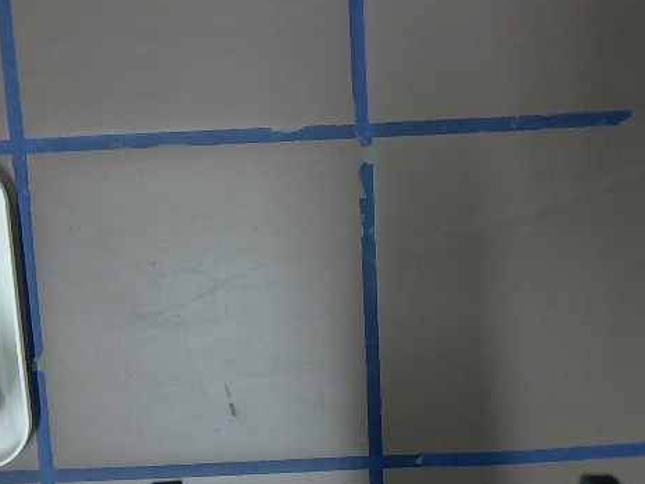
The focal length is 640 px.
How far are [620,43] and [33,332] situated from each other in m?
0.457

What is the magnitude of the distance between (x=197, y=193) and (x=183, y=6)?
0.126 meters

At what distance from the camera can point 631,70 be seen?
0.443 metres

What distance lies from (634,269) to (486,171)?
128mm

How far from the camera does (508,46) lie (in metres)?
0.442

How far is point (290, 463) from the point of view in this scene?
467mm

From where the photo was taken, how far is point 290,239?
45.4cm

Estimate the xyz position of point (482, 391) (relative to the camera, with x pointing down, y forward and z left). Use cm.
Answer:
(10.9, 46.2, -11.6)

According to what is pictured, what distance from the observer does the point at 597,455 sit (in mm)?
465

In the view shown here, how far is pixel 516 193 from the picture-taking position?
1.477 feet

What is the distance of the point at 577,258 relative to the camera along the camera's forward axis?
45.3 centimetres

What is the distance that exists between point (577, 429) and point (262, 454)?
0.231 m

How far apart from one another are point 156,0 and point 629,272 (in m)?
0.379

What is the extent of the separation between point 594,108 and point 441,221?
0.130 m

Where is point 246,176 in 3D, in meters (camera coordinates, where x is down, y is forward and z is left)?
(-0.045, 0.451, 0.053)

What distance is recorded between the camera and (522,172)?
44.9 centimetres

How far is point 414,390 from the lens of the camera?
462 millimetres

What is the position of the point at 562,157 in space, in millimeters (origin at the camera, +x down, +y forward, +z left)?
(-59, 448, -167)
